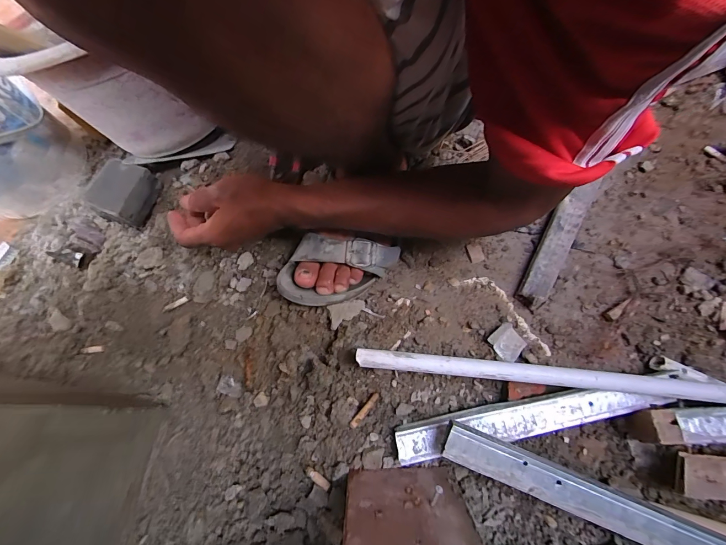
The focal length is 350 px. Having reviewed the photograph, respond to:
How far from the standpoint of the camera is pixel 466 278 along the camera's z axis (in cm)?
43.3

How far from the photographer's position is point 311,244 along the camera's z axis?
1.305 feet

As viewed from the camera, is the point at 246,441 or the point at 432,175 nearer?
the point at 432,175

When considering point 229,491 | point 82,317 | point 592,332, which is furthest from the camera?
point 82,317

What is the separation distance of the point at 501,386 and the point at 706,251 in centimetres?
31.1

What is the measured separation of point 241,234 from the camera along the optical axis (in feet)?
1.168

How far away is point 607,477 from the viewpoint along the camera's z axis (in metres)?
0.347

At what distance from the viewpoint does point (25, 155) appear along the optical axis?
1.601 feet

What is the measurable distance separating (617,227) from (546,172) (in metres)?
0.310

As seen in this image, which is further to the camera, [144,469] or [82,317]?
[82,317]

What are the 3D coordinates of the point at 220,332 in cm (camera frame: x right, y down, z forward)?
(-17.1, 7.2, 42.3)

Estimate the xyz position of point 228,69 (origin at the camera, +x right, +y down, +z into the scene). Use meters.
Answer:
(-0.051, -0.078, 0.134)

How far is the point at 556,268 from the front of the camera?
419mm

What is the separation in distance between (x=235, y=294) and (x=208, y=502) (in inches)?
8.80

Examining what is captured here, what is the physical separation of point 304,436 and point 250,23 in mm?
350

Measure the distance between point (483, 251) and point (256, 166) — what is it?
0.323m

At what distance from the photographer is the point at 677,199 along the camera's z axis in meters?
0.465

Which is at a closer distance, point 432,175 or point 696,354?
point 432,175

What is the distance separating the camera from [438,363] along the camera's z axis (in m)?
0.324

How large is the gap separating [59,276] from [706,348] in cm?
79.7

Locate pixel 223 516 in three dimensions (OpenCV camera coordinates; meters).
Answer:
(-0.147, 0.256, 0.369)

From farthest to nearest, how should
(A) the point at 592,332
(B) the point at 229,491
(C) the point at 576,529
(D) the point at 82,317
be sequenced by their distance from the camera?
(D) the point at 82,317
(A) the point at 592,332
(B) the point at 229,491
(C) the point at 576,529

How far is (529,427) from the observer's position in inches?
13.27
